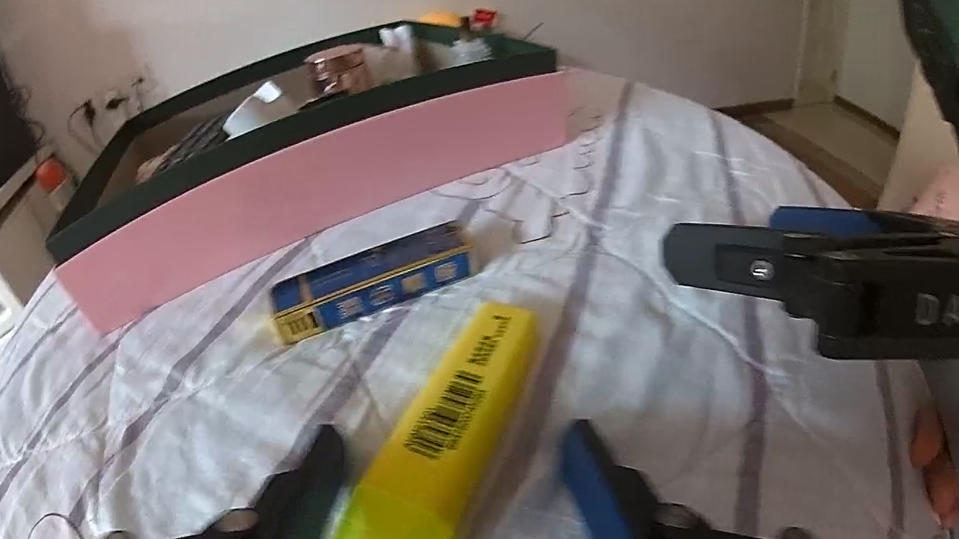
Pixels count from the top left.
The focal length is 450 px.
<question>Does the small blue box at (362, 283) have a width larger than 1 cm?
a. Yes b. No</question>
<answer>a</answer>
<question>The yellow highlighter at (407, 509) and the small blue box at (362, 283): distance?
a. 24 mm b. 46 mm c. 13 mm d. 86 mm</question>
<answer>d</answer>
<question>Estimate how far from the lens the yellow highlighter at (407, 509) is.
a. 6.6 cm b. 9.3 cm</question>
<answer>b</answer>
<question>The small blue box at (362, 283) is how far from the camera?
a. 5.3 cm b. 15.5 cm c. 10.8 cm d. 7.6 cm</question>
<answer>b</answer>
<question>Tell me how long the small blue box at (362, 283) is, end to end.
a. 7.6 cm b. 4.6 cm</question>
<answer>a</answer>
